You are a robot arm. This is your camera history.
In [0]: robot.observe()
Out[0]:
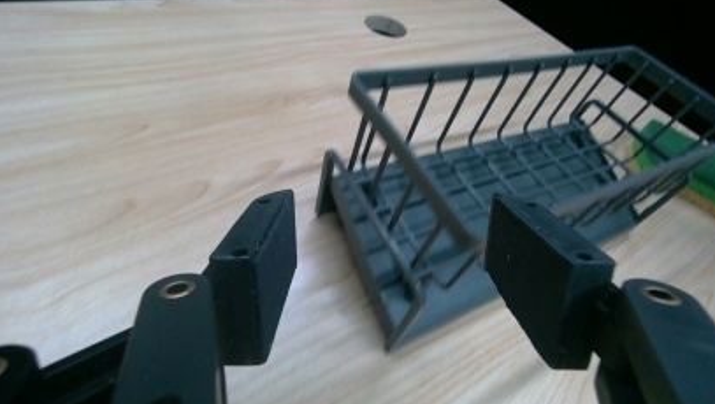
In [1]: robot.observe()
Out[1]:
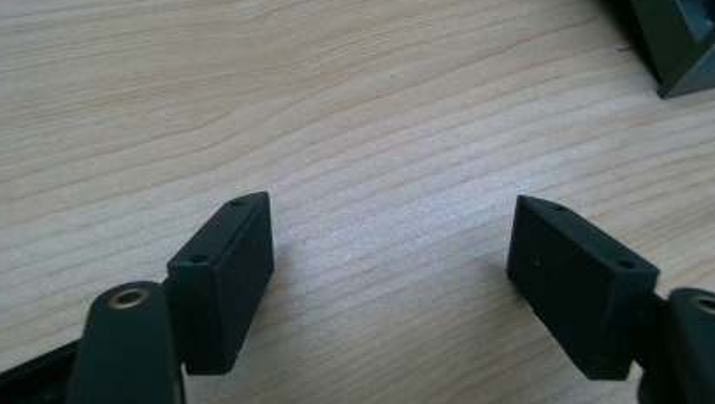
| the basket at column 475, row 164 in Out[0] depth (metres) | 0.269 |
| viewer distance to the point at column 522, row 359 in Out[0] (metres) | 0.211 |
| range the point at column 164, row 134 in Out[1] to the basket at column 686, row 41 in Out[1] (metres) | 0.182 |
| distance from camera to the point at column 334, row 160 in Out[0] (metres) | 0.211 |
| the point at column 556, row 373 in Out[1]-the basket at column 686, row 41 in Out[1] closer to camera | point at column 556, row 373 in Out[1] |
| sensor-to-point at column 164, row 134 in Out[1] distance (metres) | 0.131 |
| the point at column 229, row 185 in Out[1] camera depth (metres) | 0.122 |
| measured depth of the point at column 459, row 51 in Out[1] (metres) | 0.152 |
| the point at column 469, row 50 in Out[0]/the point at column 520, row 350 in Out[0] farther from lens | point at column 469, row 50 in Out[0] |
